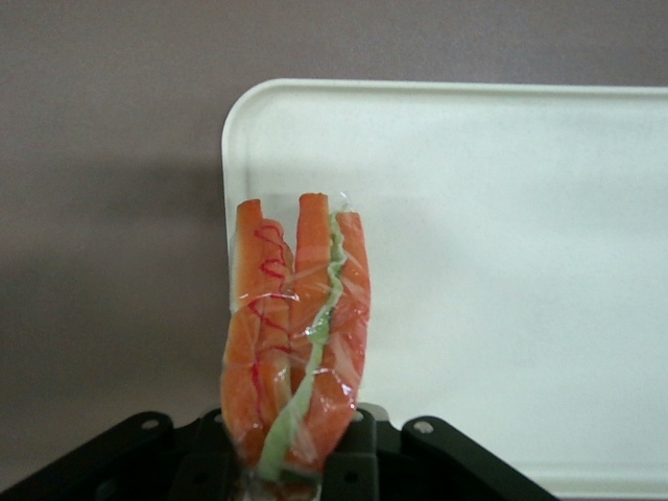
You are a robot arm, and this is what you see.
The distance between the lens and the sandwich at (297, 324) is 11.7 cm.
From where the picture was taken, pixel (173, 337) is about 26.0 cm away.
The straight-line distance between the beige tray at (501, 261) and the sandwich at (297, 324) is 16.9 cm.
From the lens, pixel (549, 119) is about 22.2 cm away.
